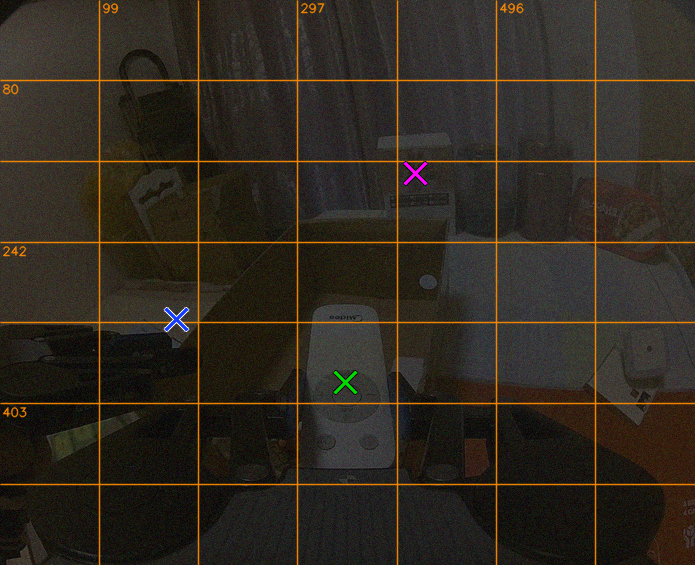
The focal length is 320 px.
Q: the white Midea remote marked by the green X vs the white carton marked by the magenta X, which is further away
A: white carton
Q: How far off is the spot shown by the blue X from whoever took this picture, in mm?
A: 1034
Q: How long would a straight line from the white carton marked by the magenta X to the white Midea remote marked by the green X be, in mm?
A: 487
